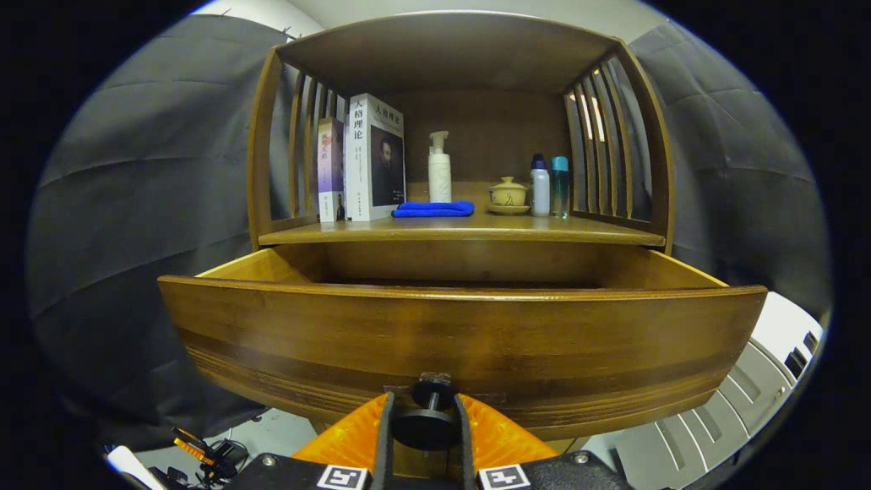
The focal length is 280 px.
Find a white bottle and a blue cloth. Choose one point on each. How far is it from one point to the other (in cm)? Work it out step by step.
White bottle: at (439, 185), depth ≈ 51.0 cm
Blue cloth: at (413, 209), depth ≈ 48.7 cm
Difference across the image ≈ 8.1 cm
Depth difference = 51.0 − 48.7 = 2.3 cm
Total distance = √(difference across the image² + depth difference²) = √(8.1² + 2.3²) = 8.4 cm
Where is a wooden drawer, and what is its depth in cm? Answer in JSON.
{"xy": [586, 333], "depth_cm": 14.0}
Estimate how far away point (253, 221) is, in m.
0.32
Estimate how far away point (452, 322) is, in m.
0.15
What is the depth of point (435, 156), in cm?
49.1
